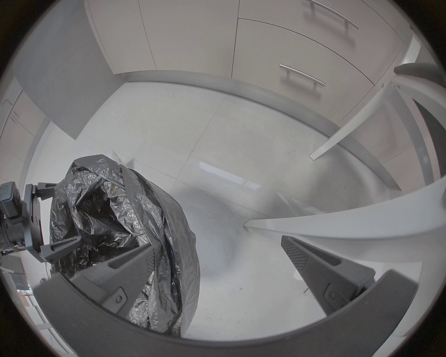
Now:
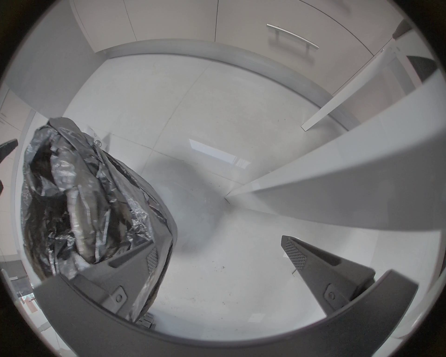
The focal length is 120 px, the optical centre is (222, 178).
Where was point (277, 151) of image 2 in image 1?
[289, 182]
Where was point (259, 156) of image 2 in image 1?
[274, 187]
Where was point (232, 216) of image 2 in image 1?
[250, 242]
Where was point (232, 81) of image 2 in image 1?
[247, 115]
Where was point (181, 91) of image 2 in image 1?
[201, 124]
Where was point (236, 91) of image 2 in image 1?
[251, 125]
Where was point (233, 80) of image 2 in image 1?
[248, 114]
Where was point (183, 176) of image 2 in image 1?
[206, 205]
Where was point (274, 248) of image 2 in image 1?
[287, 270]
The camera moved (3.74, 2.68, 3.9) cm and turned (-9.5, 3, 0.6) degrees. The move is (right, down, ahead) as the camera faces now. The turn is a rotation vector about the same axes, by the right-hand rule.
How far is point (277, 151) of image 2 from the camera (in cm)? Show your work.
Match in image 1: (289, 182)
Lens distortion: too large to triangulate
Depth by eye: about 33.6 cm
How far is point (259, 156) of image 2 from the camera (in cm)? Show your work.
Match in image 1: (274, 187)
Lens distortion: small
Corrected for the turn = (274, 187) rotated by (9.5, -3, -0.6) degrees = (267, 167)
Disparity in y = 167 - 156 = 11 px
Pixels from centre = 167 - 178 = -11 px
Depth = (focal length * move down - pixels from centre * move ahead) / disparity = (120 * 2.68 - (-11) * 3.9) / 11 = (321.6 - (-42.9)) / 11 = 364.5 / 11 = 33.1 cm
